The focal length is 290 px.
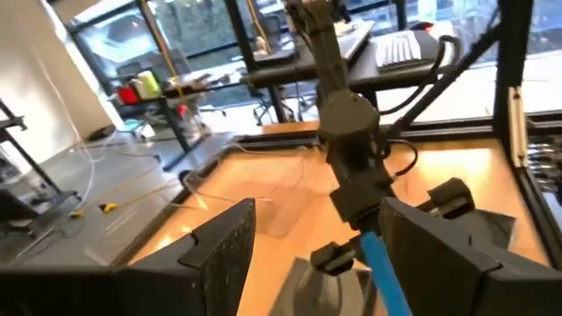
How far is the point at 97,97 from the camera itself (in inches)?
188.73

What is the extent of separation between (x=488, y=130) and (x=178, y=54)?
3947 mm

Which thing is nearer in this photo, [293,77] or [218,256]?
[218,256]

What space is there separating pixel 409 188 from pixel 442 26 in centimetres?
101.8

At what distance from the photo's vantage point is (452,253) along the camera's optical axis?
0.204 feet

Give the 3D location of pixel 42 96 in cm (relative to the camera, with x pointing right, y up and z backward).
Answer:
(-362.4, 96.1, -422.3)

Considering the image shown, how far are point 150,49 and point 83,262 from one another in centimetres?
327.2

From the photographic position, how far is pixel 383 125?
0.774 metres

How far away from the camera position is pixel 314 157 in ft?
2.474

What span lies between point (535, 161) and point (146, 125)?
5.218m

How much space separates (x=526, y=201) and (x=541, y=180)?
60 mm

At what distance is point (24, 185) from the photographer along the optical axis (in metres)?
2.969

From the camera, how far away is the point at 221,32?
145.40 inches

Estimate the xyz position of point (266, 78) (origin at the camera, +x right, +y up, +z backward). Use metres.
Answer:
(-0.068, 0.332, -1.147)

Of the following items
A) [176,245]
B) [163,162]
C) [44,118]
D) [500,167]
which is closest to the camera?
[176,245]

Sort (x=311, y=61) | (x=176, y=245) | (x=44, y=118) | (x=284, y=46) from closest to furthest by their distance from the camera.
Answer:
(x=176, y=245) < (x=311, y=61) < (x=284, y=46) < (x=44, y=118)

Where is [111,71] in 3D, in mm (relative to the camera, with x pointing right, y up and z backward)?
(-2868, 1487, -4683)

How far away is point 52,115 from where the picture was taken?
4336 millimetres

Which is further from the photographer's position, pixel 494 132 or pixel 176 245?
pixel 494 132

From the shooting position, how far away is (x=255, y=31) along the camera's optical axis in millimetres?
1201

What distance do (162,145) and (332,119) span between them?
13.307ft

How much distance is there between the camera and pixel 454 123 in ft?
2.193

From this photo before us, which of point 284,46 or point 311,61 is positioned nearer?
point 311,61
